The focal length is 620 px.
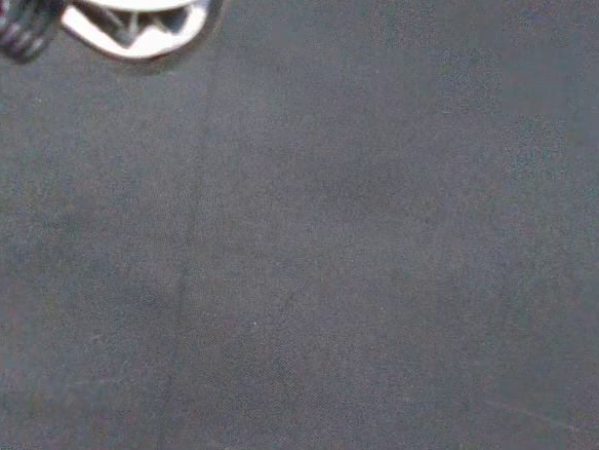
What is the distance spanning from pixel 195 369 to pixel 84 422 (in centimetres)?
4.1

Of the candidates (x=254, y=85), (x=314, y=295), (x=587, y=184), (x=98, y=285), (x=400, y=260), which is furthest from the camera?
(x=587, y=184)

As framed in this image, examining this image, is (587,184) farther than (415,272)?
Yes

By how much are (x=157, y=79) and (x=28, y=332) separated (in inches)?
5.27

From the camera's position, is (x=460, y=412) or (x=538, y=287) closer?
(x=460, y=412)

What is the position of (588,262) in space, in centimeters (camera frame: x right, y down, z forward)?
(14.4, 1.9, 31.3)

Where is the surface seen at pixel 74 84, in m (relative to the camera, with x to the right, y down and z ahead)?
(-0.101, -0.063, 0.284)

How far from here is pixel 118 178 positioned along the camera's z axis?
0.265 metres

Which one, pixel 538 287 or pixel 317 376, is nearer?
pixel 317 376

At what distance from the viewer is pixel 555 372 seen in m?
0.274

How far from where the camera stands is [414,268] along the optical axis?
0.925 ft

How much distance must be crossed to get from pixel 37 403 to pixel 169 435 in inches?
1.77

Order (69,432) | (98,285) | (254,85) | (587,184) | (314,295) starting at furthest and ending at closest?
1. (587,184)
2. (254,85)
3. (314,295)
4. (98,285)
5. (69,432)

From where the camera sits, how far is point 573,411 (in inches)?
10.47

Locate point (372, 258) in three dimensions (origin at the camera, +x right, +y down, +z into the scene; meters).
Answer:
(0.033, 0.015, 0.279)

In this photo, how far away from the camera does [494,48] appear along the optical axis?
38.4 centimetres

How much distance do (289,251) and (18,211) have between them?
0.108 metres

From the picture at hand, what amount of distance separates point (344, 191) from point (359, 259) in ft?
0.119

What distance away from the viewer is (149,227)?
10.12 inches

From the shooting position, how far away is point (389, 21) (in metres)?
0.370

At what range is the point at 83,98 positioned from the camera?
28.2cm

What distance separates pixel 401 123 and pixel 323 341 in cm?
13.4

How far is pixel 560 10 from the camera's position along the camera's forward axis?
426 millimetres
